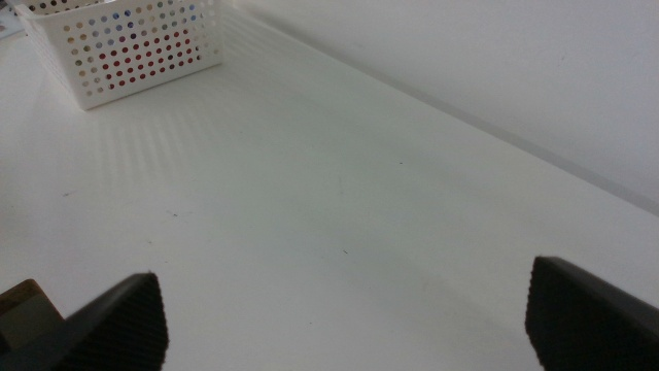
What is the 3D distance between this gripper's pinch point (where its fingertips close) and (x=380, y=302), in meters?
0.339

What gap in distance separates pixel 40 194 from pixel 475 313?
483 millimetres

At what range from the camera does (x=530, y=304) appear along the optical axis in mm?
119

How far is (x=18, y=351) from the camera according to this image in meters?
0.085

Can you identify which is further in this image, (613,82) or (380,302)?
(613,82)

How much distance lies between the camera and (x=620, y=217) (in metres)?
0.547

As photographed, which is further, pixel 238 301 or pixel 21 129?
pixel 21 129

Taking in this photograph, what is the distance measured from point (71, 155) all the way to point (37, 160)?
0.125 feet

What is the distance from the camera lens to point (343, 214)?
522 mm

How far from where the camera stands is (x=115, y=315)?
0.100m

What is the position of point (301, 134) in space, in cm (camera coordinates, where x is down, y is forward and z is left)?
(-7.1, 62.0, 2.9)

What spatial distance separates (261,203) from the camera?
526mm

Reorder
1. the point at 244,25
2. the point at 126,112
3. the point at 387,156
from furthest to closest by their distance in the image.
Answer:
the point at 244,25
the point at 126,112
the point at 387,156

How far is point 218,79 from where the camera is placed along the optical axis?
0.705 metres

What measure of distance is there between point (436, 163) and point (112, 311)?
535 mm

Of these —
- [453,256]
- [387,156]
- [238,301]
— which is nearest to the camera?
[238,301]

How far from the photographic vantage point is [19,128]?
0.608 metres

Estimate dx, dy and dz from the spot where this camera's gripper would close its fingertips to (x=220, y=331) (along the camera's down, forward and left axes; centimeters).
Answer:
(9.5, 29.5, 9.8)

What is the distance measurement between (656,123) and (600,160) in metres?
0.083

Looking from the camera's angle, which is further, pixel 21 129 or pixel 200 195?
pixel 21 129

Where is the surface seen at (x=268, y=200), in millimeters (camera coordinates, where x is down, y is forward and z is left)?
(15, 531, 62)

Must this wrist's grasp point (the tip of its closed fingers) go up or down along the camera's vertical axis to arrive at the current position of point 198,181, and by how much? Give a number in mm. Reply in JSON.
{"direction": "up", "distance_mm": 39}

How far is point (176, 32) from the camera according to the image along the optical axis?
67.3cm

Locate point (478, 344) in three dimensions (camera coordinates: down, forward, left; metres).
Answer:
(0.142, 0.422, -0.140)

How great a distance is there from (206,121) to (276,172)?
143 millimetres

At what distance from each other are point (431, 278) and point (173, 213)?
284 mm

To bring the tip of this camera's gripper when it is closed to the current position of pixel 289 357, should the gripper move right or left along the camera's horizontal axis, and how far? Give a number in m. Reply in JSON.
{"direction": "left", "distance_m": 0.036}
